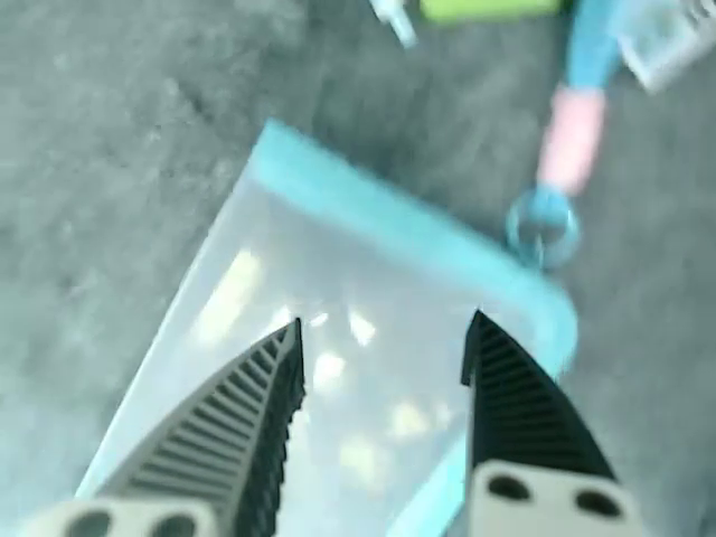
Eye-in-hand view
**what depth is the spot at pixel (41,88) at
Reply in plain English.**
It's about 167 mm away.

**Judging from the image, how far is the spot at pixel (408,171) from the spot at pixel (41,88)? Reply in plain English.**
It's about 124 mm.

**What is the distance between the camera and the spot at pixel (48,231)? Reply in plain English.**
It's 176 mm away.

